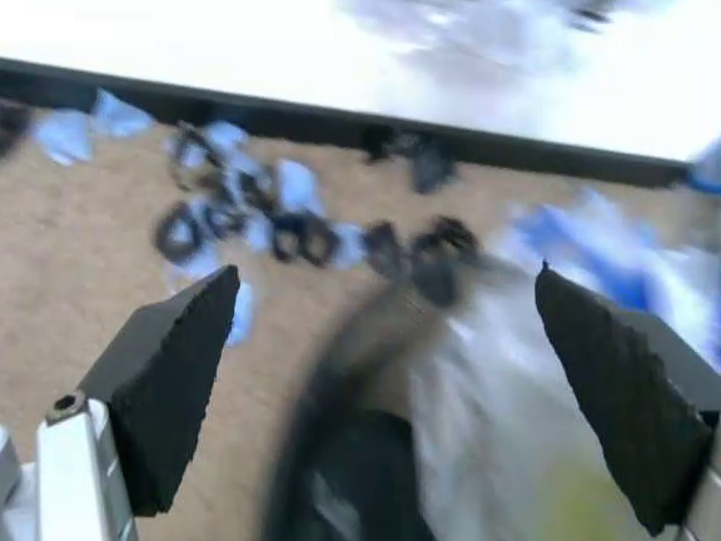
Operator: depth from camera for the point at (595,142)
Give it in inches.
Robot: The depth is 24.8 in.
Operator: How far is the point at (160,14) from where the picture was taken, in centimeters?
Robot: The camera is 40.2 cm from the point at (160,14).
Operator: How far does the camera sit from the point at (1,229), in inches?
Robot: The depth is 16.2 in.
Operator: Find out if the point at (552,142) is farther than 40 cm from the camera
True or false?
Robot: True.
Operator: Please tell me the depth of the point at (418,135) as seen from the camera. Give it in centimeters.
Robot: The point at (418,135) sits about 57.0 cm away.
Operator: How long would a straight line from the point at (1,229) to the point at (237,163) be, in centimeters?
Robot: About 24.8 cm, straight-line.
